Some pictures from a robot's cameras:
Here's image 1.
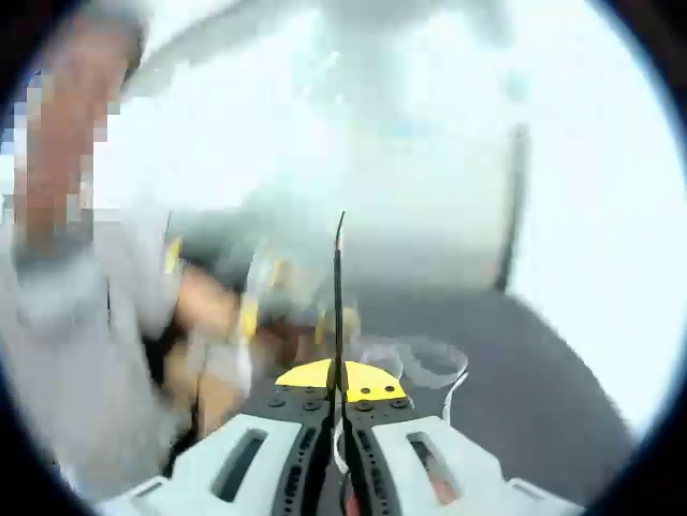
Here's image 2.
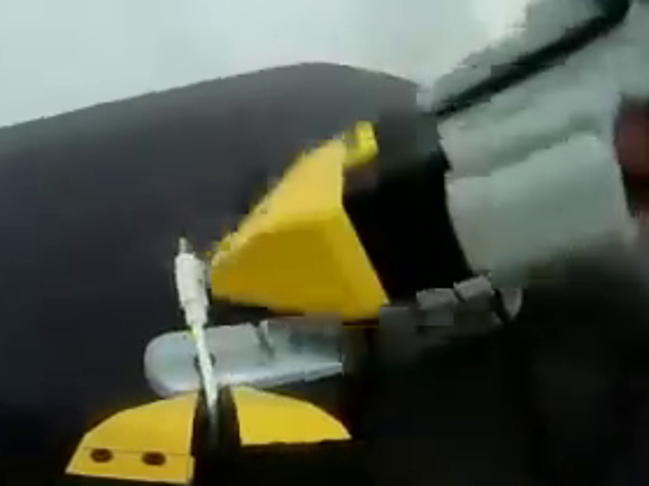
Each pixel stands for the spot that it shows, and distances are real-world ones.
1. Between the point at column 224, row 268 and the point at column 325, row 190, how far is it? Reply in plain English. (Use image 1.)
Between the point at column 325, row 190 and the point at column 224, row 268, the distance is 57.7 cm.
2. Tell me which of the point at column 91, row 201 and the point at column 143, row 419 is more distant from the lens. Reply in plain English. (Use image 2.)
Measured from the camera, the farther of the point at column 91, row 201 and the point at column 143, row 419 is the point at column 91, row 201.
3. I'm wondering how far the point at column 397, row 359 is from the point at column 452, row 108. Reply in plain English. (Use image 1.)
Measured in 3D, the distance from the point at column 452, row 108 to the point at column 397, row 359 is 86.3 cm.
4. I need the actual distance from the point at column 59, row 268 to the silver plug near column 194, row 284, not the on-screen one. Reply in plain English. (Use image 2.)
The Euclidean distance from the point at column 59, row 268 to the silver plug near column 194, row 284 measures 5.6 cm.
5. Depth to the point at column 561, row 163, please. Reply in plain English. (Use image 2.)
The camera is separated from the point at column 561, row 163 by 7.7 cm.
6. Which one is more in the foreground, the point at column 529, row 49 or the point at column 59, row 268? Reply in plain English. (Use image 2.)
Comparing the point at column 529, row 49 and the point at column 59, row 268, the smaller distance from the camera belongs to the point at column 529, row 49.
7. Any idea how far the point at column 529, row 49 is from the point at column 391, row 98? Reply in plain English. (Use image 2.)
Going straight from the point at column 529, row 49 to the point at column 391, row 98 covers 28.7 cm.
